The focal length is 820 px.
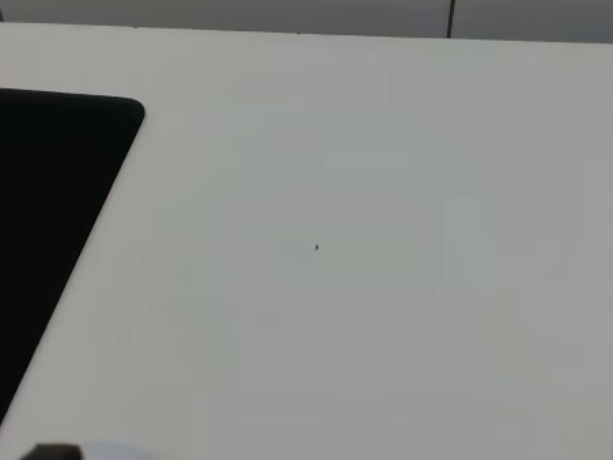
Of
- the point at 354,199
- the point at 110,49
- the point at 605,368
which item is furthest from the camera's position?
the point at 110,49

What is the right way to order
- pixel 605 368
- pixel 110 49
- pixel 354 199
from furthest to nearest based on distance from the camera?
pixel 110 49 → pixel 354 199 → pixel 605 368

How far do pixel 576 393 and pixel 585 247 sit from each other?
0.105 m

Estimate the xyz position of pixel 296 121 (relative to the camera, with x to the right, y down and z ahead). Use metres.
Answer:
(-0.007, -0.076, 0.582)

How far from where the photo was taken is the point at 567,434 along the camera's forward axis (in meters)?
0.399

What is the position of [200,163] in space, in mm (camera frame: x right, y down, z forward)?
(-71, -44, 554)

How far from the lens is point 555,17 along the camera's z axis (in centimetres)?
69.5

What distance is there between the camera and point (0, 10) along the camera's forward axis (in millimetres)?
745

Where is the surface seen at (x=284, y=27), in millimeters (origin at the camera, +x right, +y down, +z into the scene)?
(-19, -177, 730)

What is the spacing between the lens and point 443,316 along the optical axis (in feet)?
1.489

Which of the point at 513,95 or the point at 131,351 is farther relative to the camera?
the point at 513,95

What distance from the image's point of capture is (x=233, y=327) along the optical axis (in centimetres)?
45.5

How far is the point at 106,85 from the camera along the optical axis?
2.041 feet

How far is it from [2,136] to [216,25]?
235mm

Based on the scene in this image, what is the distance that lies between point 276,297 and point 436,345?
0.096m

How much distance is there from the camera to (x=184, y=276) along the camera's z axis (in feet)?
1.587

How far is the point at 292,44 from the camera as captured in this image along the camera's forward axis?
650 millimetres

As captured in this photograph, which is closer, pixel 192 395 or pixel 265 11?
pixel 192 395

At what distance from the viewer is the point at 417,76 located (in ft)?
2.010

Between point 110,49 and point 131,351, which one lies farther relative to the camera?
point 110,49

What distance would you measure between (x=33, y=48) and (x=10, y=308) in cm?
27.1

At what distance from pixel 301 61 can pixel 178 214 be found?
7.09 inches

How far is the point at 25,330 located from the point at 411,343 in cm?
21.4
